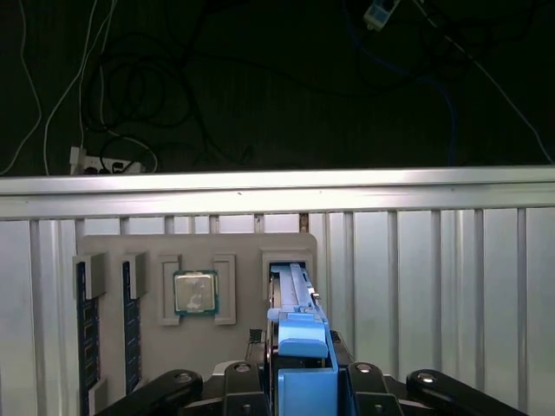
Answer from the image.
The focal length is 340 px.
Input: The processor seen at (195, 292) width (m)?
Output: 0.036 m, roughly.
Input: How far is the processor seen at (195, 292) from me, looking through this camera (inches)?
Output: 11.3 in.
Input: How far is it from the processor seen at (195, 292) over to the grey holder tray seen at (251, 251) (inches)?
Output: Straight line: 2.3 in.
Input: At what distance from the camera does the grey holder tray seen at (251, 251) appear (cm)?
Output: 30.0 cm from the camera.
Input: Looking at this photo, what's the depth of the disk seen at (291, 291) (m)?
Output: Roughly 0.194 m from the viewpoint.
